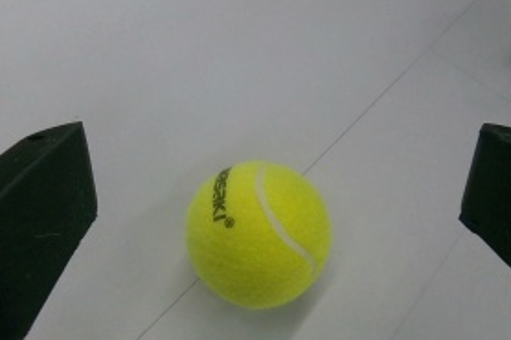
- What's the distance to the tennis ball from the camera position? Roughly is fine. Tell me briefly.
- The depth is 157 millimeters.
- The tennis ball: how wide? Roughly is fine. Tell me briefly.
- My estimate is 61 millimeters.
